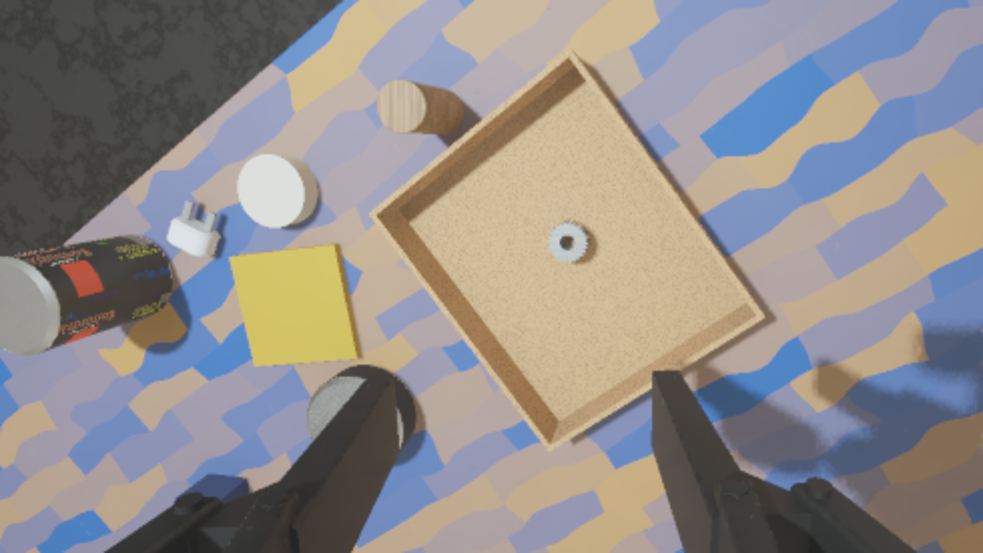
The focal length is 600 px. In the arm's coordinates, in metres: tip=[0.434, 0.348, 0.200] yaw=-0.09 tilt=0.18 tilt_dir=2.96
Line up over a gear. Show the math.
Gear: at (560, 245)
Spot straight below the gripper: (612, 241)
Error right in the image ≈ -0.037 m
Error up in the image ≈ 0.000 m
Image right, in the arm's axes = (cos(yaw), sin(yaw)) = (cos(-0.09), sin(-0.09)) = (0.996, -0.090)
Image up, in the arm's axes = (-sin(yaw), cos(yaw)) = (0.090, 0.996)
Move = error right × image right + error up × image up = -0.037 × (0.996, -0.090) + 0.000 × (0.090, 0.996) = (-0.037, 0.003) m
Goal = tip + move = (0.434, 0.348) + (-0.037, 0.003) = (0.397, 0.351) m
Length of the move = √((-0.037)² + 0.003²) = 0.037 m
Lined up before the move (within 0.02 m)? 0.037 ≥ 0.02, so no
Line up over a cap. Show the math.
Cap: at (277, 189)
Spot straight below the gripper: (612, 241)
Error right in the image ≈ -0.264 m
Error up in the image ≈ 0.043 m
Image right, in the arm's axes = (cos(yaw), sin(yaw)) = (cos(-0.09), sin(-0.09)) = (0.996, -0.090)
Image up, in the arm's axes = (-sin(yaw), cos(yaw)) = (0.090, 0.996)
Move = error right × image right + error up × image up = -0.264 × (0.996, -0.090) + 0.043 × (0.090, 0.996) = (-0.259, 0.067) m
Goal = tip + move = (0.434, 0.348) + (-0.259, 0.067) = (0.175, 0.415) m
Length of the move = √((-0.259)² + 0.067²) = 0.268 m
Lined up before the move (within 0.02 m)? 0.268 ≥ 0.02, so no
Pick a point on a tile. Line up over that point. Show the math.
Tile: at (295, 305)
Spot straight below the gripper: (612, 241)
Error right in the image ≈ -0.267 m
Error up in the image ≈ -0.055 m
Image right, in the arm's axes = (cos(yaw), sin(yaw)) = (cos(-0.09), sin(-0.09)) = (0.996, -0.090)
Image up, in the arm's axes = (-sin(yaw), cos(yaw)) = (0.090, 0.996)
Move = error right × image right + error up × image up = -0.267 × (0.996, -0.090) + (-0.055) × (0.090, 0.996) = (-0.271, -0.031) m
Goal = tip + move = (0.434, 0.348) + (-0.271, -0.031) = (0.163, 0.317) m
Length of the move = √((-0.271)² + (-0.031)²) = 0.273 m
Lined up before the move (within 0.02 m)? 0.273 ≥ 0.02, so no
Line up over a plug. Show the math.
Plug: at (193, 233)
Spot straight below the gripper: (612, 241)
Error right in the image ≈ -0.344 m
Error up in the image ≈ 0.008 m
Image right, in the arm's axes = (cos(yaw), sin(yaw)) = (cos(-0.09), sin(-0.09)) = (0.996, -0.090)
Image up, in the arm's axes = (-sin(yaw), cos(yaw)) = (0.090, 0.996)
Move = error right × image right + error up × image up = -0.344 × (0.996, -0.090) + 0.008 × (0.090, 0.996) = (-0.342, 0.039) m
Goal = tip + move = (0.434, 0.348) + (-0.342, 0.039) = (0.092, 0.387) m
Length of the move = √((-0.342)² + 0.039²) = 0.344 m
Lined up before the move (within 0.02 m)? 0.344 ≥ 0.02, so no
